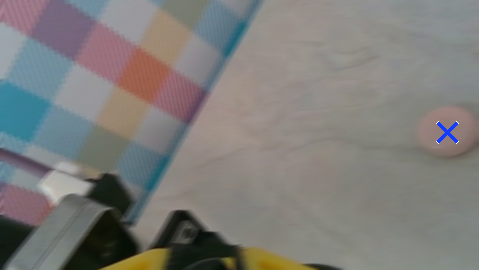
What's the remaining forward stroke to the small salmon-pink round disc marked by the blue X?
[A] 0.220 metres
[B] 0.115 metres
[A] 0.220 metres
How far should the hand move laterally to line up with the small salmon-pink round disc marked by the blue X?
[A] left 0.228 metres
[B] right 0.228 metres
[B] right 0.228 metres
